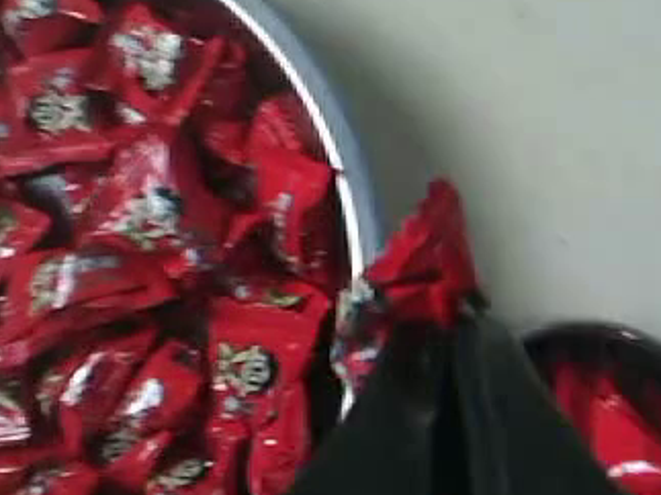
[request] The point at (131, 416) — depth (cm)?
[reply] About 26.8 cm
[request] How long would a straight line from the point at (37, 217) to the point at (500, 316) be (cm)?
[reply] About 12.5 cm
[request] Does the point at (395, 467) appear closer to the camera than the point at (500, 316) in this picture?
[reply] Yes
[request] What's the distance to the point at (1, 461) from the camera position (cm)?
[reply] About 26.4 cm
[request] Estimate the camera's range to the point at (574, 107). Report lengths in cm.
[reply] About 27.9 cm
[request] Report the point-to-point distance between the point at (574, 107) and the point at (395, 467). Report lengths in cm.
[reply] About 21.1 cm
